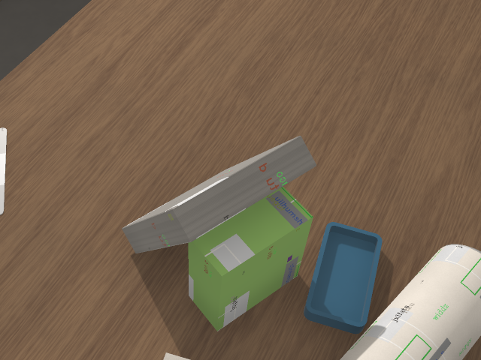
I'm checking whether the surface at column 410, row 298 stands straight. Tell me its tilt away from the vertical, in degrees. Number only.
48
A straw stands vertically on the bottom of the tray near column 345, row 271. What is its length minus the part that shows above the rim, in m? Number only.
0.008
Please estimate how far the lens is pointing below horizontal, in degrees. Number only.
52
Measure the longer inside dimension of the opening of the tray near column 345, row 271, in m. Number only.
0.070
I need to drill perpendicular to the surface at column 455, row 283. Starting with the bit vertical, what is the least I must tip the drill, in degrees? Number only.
8
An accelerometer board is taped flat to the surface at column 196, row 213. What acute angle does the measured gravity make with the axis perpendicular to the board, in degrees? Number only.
34
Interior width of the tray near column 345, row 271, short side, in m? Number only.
0.035
